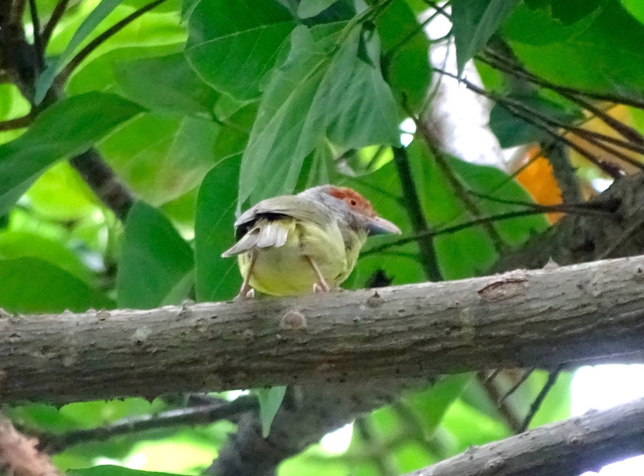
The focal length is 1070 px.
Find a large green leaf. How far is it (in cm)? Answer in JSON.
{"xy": [316, 109], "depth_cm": 43.5}
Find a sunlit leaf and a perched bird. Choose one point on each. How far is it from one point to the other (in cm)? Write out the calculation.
Sunlit leaf: at (216, 232), depth ~ 49.3 cm
Perched bird: at (304, 240), depth ~ 42.0 cm
Difference in the image plane ~ 4.2 cm
Depth difference = 49.3 - 42.0 = 7.3 cm
Distance = sqrt(difference in the image plane**2 + depth difference**2) = sqrt(4.2**2 + 7.3**2) = 8.4 cm
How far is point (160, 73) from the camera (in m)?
0.51
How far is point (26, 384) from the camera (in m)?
0.38
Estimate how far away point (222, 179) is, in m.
0.50
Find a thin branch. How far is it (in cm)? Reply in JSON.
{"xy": [487, 218], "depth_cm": 49.8}
